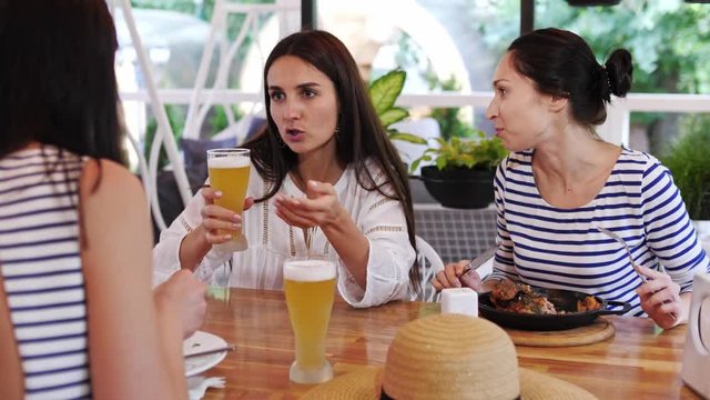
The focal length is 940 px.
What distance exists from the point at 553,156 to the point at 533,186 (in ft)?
0.29

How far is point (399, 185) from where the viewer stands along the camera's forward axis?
2.33 meters

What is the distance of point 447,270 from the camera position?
80.3 inches

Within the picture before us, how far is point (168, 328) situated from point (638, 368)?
2.69 ft

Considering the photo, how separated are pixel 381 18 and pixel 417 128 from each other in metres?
0.73

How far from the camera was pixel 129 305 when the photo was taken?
3.47ft

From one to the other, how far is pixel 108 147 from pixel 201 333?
0.74 m

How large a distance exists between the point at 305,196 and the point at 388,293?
453 millimetres

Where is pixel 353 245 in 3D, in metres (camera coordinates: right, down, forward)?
(0.00, 0.10, 2.06)

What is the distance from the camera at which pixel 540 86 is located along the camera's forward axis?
222 centimetres

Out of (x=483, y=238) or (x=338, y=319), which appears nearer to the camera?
(x=338, y=319)

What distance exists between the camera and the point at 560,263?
7.24ft

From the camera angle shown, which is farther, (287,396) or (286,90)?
(286,90)

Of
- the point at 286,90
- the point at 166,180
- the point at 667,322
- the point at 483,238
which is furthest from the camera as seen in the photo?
the point at 166,180

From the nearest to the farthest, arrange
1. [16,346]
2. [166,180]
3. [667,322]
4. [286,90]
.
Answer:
[16,346]
[667,322]
[286,90]
[166,180]

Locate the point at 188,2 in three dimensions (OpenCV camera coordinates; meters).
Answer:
(-1.15, -1.36, 6.47)

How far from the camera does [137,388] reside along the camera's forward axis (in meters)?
1.07

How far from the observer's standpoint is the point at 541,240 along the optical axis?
2.23 m

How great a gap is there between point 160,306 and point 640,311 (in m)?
1.34

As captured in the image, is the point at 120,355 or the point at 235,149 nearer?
the point at 120,355

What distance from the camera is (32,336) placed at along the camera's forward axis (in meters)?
1.05

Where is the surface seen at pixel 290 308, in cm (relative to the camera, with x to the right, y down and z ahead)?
(-11, 18, 156)

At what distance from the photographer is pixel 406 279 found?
2.12m
